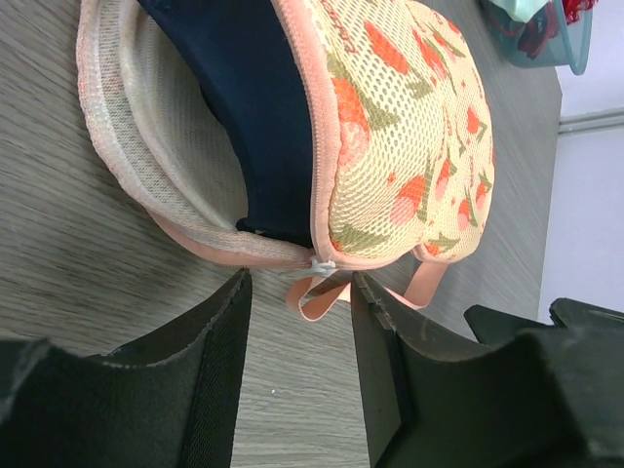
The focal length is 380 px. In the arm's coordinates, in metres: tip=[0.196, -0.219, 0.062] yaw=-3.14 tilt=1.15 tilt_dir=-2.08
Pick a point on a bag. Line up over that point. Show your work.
Bag: pixel (304, 136)
Spot straight below the gripper: (304, 282)
Gap right in the picture ≈ -0.018 m
Gap up in the picture ≈ 0.050 m
Picture right, in the arm's axes = (cos(yaw), sin(yaw)) = (cos(-3.14), sin(-3.14)) = (-1.000, -0.002)
Picture up, in the arm's axes = (-sin(yaw), cos(yaw)) = (0.002, -1.000)
Move = gap right × picture right + gap up × picture up = -0.018 × (-1.000, -0.002) + 0.050 × (0.002, -1.000) = (0.018, -0.050) m
New position = tip + move = (0.196, -0.219) + (0.018, -0.050) = (0.214, -0.269) m
Distance to move = √(0.018² + (-0.050)²) = 0.053 m
Lined up before moving (within 0.02 m)? 0.053 ≥ 0.02, so no
